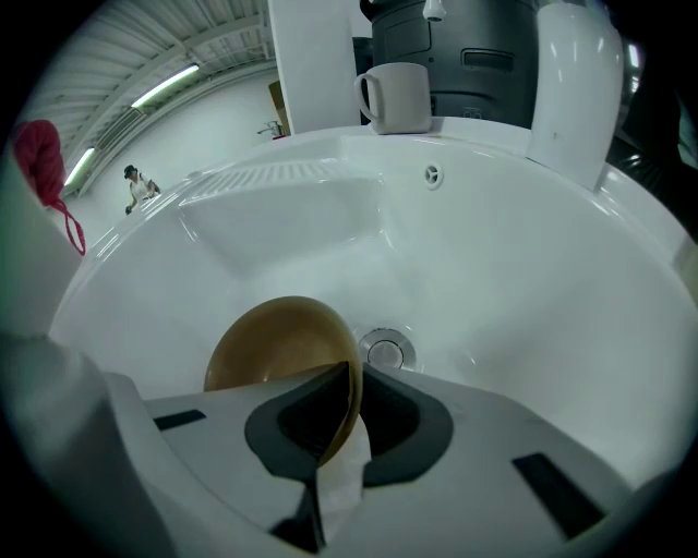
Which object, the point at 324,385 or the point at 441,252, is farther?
the point at 441,252

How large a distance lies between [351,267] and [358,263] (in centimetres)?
1.2

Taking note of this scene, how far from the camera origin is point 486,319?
12.2 centimetres

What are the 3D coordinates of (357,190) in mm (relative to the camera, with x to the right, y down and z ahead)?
(5, -135, 221)

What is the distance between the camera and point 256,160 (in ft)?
0.962

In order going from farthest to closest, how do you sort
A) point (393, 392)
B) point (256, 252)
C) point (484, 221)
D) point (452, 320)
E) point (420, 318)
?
point (256, 252) → point (420, 318) → point (452, 320) → point (484, 221) → point (393, 392)

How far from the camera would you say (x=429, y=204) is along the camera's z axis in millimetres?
157

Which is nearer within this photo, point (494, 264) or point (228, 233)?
point (494, 264)

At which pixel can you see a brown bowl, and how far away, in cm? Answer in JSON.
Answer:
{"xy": [274, 343], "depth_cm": 13.3}

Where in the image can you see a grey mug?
[395, 97]

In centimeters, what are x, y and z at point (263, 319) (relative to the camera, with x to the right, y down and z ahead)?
(-7.7, 3.1, 12.9)

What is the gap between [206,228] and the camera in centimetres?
18.1

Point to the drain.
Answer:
(384,352)

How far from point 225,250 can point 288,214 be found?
0.109m

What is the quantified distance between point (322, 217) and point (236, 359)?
0.665ft

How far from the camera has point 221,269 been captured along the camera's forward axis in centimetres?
21.2

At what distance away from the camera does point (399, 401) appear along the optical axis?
6.7 centimetres

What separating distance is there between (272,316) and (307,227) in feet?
0.483

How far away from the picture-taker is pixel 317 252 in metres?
0.249

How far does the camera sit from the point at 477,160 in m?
0.098
